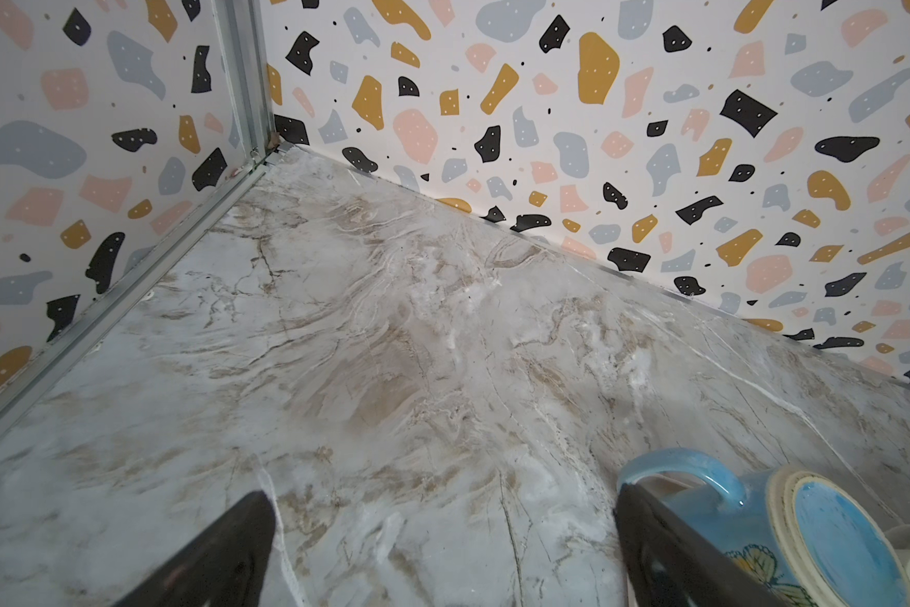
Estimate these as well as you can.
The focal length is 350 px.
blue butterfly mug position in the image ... x=817, y=524
